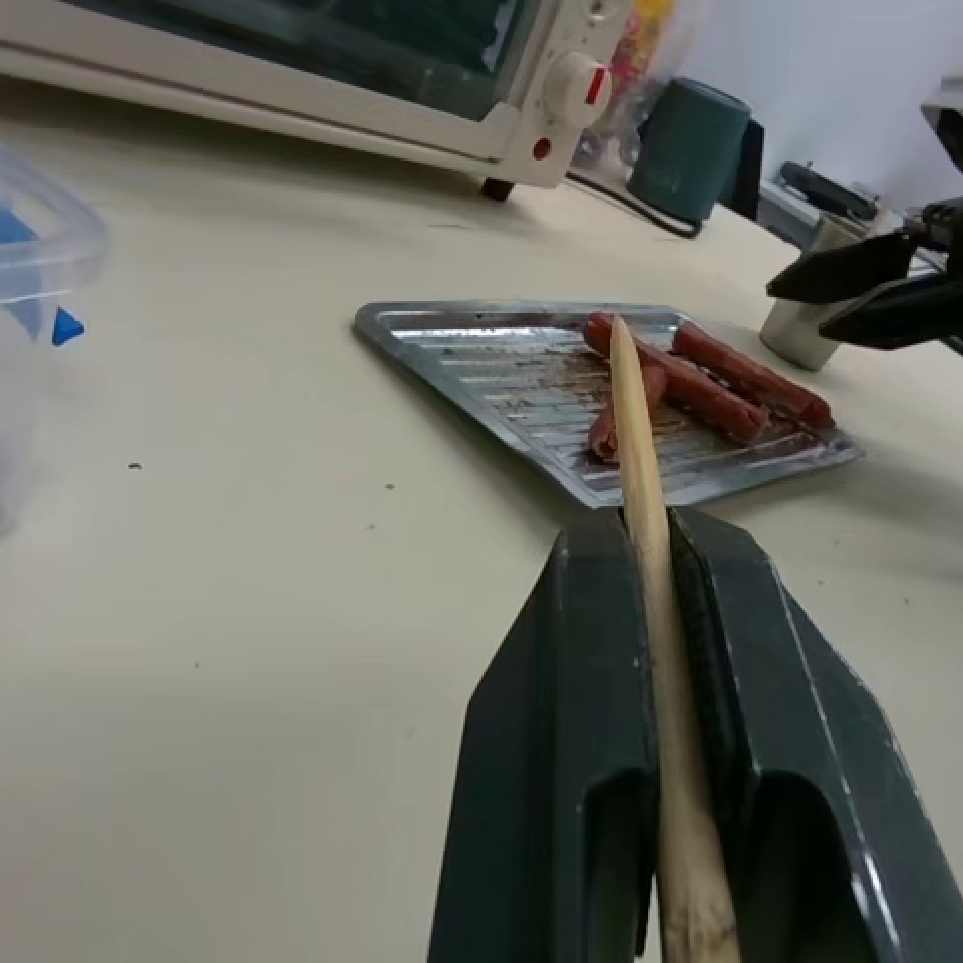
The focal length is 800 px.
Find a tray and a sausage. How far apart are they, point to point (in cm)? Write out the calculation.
Tray: pixel (514, 362), depth ≈ 31.1 cm
Sausage: pixel (697, 346), depth ≈ 40.0 cm
Difference in the image plane ≈ 8.8 cm
Depth difference = 40.0 - 31.1 = 8.9 cm
Straight-line distance = √(difference in the image plane² + depth difference²) = √(8.8² + 8.9²) = 12.5 cm
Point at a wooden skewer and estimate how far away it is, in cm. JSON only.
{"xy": [697, 911], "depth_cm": 6.0}
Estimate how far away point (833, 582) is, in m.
0.29
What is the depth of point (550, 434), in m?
0.27
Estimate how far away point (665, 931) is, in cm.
6.1
